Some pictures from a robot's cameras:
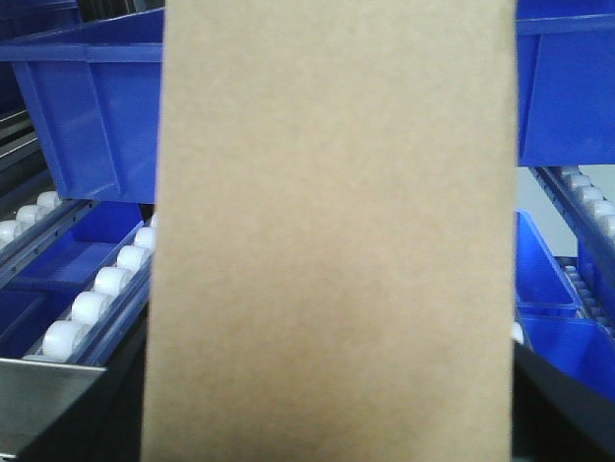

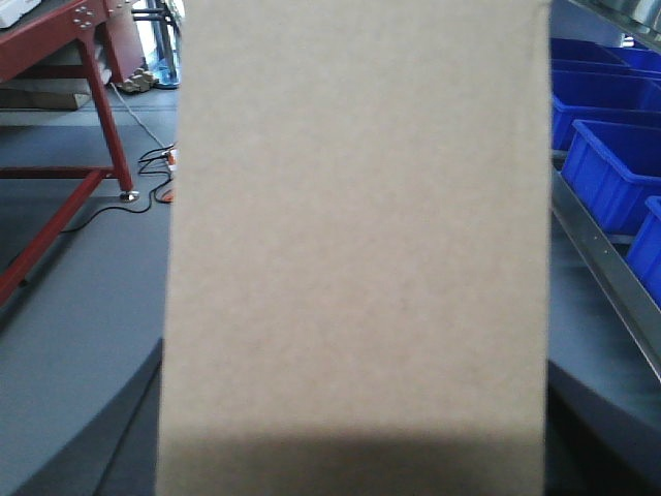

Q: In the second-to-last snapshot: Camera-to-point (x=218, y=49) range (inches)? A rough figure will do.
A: 3 inches.
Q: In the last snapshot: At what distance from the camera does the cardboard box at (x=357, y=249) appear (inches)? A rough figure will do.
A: 3 inches.
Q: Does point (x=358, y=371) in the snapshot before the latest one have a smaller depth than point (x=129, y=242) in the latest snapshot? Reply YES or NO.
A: YES.
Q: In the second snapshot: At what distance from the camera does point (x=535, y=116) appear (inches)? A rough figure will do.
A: 3 inches.
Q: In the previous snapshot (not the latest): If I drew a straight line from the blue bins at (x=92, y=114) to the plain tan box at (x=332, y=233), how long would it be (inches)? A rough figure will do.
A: 19 inches.
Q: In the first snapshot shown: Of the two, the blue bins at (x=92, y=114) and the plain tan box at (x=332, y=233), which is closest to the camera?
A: The plain tan box.
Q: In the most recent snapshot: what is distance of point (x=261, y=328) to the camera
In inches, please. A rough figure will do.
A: 3 inches.
